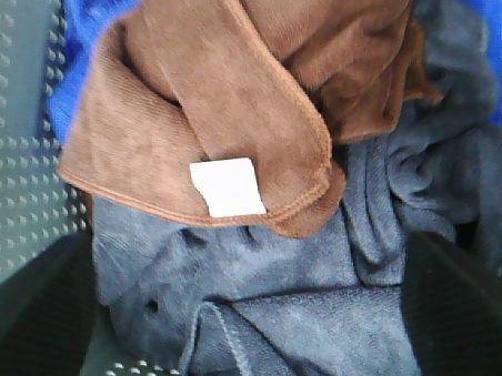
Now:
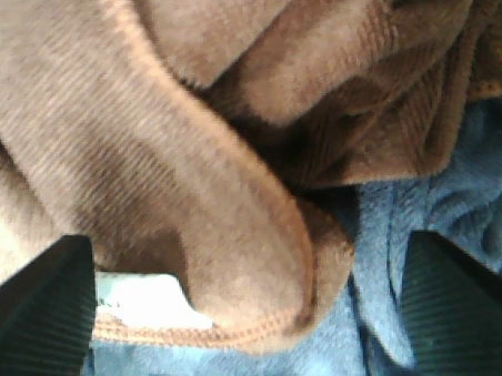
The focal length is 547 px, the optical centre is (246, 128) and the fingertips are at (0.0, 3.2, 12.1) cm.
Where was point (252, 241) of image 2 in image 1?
[296, 145]
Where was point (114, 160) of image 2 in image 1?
[231, 97]
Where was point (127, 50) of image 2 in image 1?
[248, 39]
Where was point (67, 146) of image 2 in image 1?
[208, 88]
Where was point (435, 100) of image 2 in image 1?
[387, 92]
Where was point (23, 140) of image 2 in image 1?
[186, 85]
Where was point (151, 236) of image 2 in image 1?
[241, 145]
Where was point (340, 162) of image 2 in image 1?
[339, 124]
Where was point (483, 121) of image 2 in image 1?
[414, 112]
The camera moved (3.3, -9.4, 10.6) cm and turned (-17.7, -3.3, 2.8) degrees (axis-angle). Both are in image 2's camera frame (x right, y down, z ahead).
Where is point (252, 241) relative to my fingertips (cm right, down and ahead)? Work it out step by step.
In image 1: (296, 145)
Lens distortion: small
With the camera's turn undone = (296, 145) rotated by (17.7, 3.3, -2.8) degrees = (327, -32)
Shift in y = -32 - 241 = -273 px
Pixels from centre = -32 - 128 = -160 px
Depth = (focal length · move down - pixels from centre · move ahead) / shift = (547 · (-9.4) - (-160) · 10.6) / (-273) = (-5141.8 - (-1696)) / (-273) = -3445.8 / (-273) = 12.6 cm
Right of the camera = (x - centre x) · depth / focal length = (252 - 246) · 12.6 / 547 = 0.1 cm
Down from the camera = (y - centre y) · depth / focal length = (241 - 128) · 12.6 / 547 = 2.6 cm
Offset = (right, down, depth) - fingertips = (0.1, 2.6, 12.6) - (0.0, 3.2, 12.1) = (0.1, -0.6, 0.5) cm
Between the fingers? maybe
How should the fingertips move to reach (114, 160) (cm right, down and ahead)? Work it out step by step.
In image 1: (231, 97)
Lens distortion: small
With the camera's turn undone = (231, 97) rotated by (17.7, 3.3, -2.8) degrees = (257, -81)
Shift in y = -81 - 160 = -241 px
Pixels from centre = -81 - 128 = -209 px
Depth = (focal length · move down - pixels from centre · move ahead) / shift = (547 · (-9.4) - (-209) · 10.6) / (-241) = (-5141.8 - (-2215.4)) / (-241) = -2926.4 / (-241) = 12.1 cm
Right of the camera = (x - centre x) · depth / focal length = (114 - 246) · 12.1 / 547 = -2.9 cm
Down from the camera = (y - centre y) · depth / focal length = (160 - 128) · 12.1 / 547 = 0.7 cm
Offset = (right, down, depth) - fingertips = (-2.9, 0.7, 12.1) - (0.0, 3.2, 12.1) = (-2.9, -2.5, 0.0) cm
Between the fingers? no
